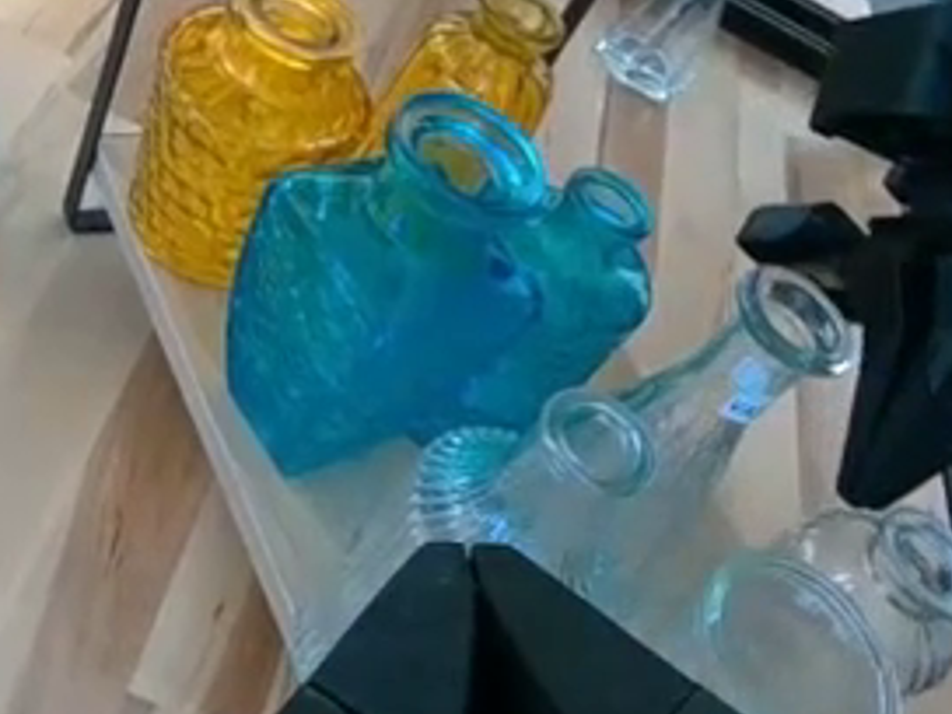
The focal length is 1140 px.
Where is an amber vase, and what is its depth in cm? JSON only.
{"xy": [264, 106], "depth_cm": 35.7}
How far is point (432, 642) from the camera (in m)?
0.081
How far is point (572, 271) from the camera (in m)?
0.348
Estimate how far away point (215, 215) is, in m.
0.382
